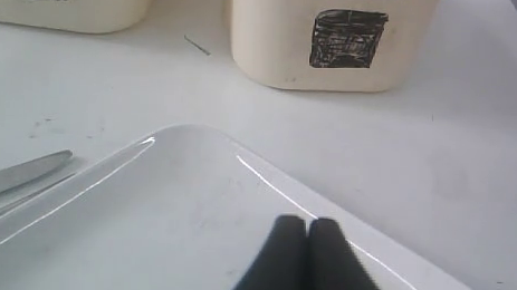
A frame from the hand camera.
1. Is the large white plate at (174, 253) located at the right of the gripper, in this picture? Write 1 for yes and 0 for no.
0
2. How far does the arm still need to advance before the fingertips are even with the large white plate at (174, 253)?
Around 0.145 m forward.
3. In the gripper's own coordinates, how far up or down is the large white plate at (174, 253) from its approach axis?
You'd move 0.100 m down.
